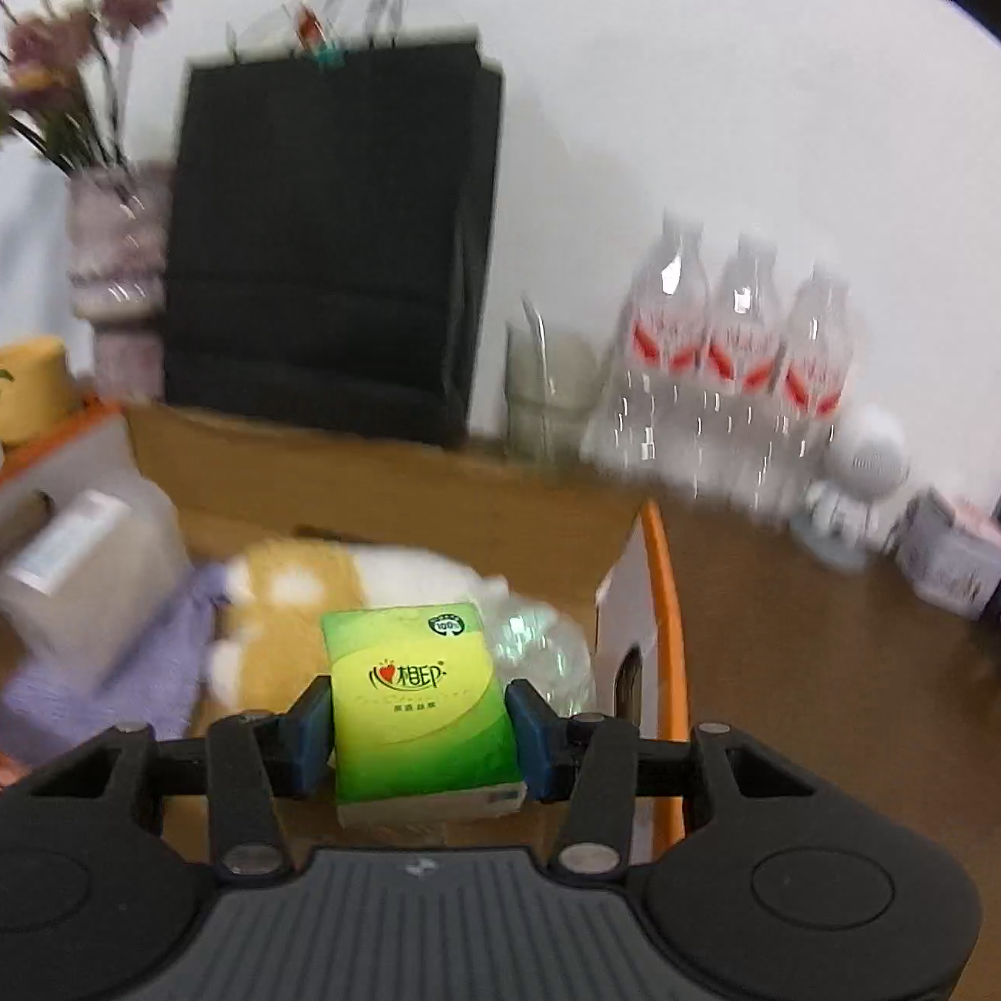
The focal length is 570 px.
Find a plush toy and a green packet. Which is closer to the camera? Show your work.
Plush toy: at (282, 582), depth ≈ 22.4 cm
Green packet: at (420, 714), depth ≈ 12.9 cm
Compare the depths: 12.9 < 22.4
Closer to the camera: green packet
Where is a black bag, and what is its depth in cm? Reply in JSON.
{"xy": [334, 196], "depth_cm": 34.0}
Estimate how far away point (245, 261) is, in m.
0.38
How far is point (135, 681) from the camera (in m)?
0.23
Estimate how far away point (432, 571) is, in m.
0.25
